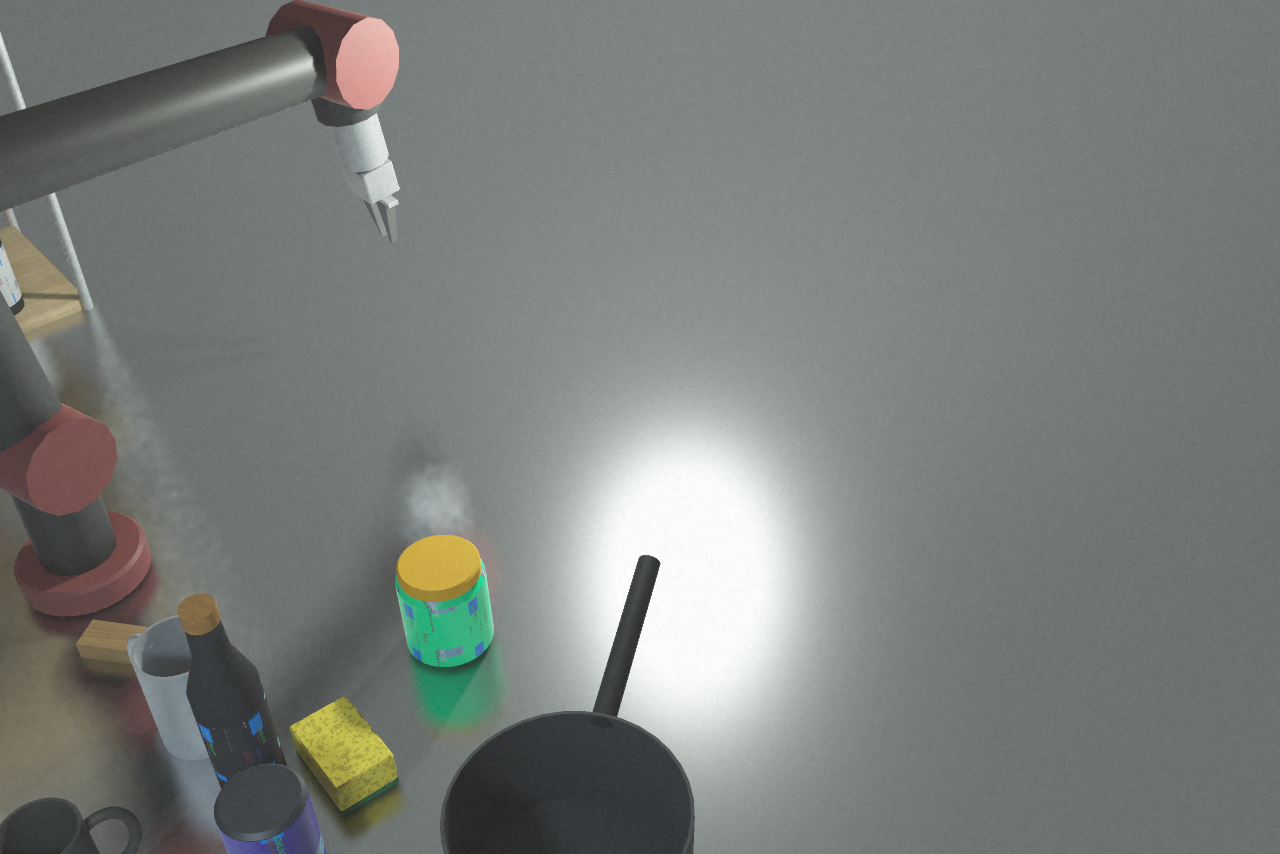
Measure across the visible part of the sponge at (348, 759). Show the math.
Physical size ≈ 9.6 cm
Edge pixels: (315, 713), (375, 796)
Apparent size = √((375 − 315)² + (796 − 713)²) = 102 px
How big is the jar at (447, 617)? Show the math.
Physical size ≈ 12.7 cm
Edge pixels: (432, 536), (457, 664)
Apparent size = √((457 − 432)² + (664 − 536)²) = 130 px
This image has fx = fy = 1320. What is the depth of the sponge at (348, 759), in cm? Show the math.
Distance from the camera = focal length × physical size ÷ apparent size = 1320 × 9.6 ÷ 102 = 124.2 cm
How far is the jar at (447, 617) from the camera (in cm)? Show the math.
Distance from the camera = focal length × physical size ÷ apparent size = 1320 × 12.7 ÷ 130 = 129.0 cm
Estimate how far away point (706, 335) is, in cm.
174.6
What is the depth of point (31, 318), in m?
1.79
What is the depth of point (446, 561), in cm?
127.2
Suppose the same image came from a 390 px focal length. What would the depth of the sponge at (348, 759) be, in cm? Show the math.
Distance from the camera = focal length × physical size ÷ apparent size = 390 × 9.6 ÷ 102 = 36.7 cm
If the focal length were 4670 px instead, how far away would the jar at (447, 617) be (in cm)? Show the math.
Distance from the camera = focal length × physical size ÷ apparent size = 4670 × 12.7 ÷ 130 = 456.2 cm
